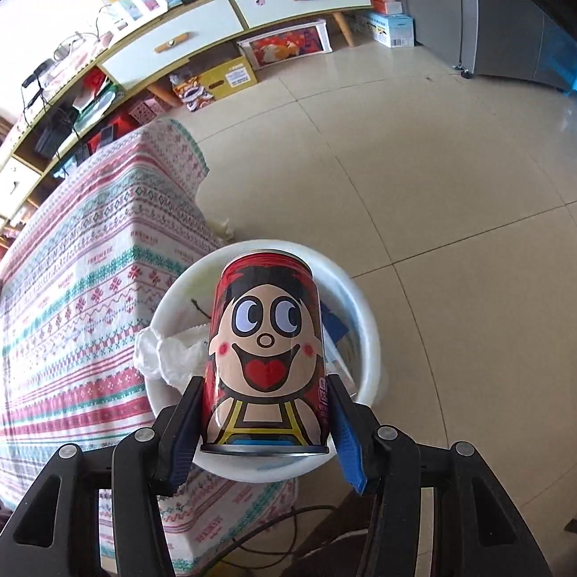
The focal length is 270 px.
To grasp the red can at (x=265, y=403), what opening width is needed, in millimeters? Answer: The red can at (x=265, y=403): about 45 mm.
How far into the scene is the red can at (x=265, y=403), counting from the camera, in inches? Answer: Depth: 3.4 in.
